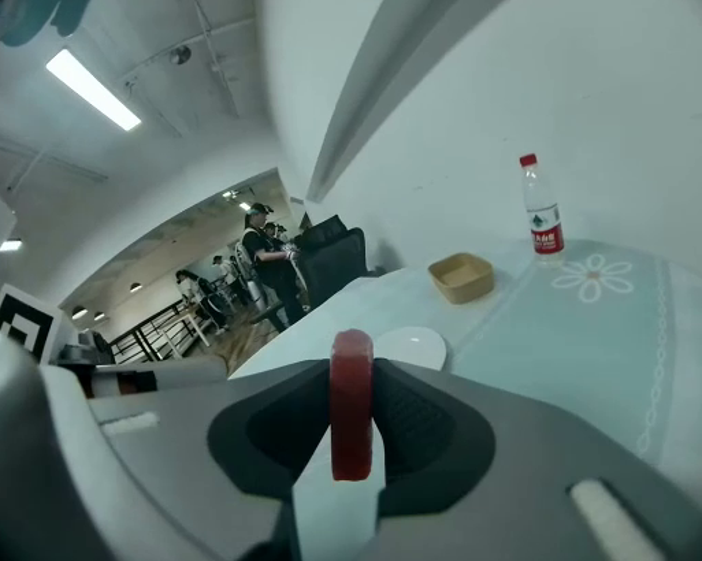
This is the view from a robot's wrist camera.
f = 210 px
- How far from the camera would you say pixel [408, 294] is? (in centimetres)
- 52.7 cm
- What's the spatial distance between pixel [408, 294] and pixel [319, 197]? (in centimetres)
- 247.0 cm
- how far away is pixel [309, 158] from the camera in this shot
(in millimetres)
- 1523 mm
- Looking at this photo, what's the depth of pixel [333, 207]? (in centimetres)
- 223.6 cm
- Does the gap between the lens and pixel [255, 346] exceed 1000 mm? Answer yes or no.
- yes
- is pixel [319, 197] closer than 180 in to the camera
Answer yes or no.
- yes
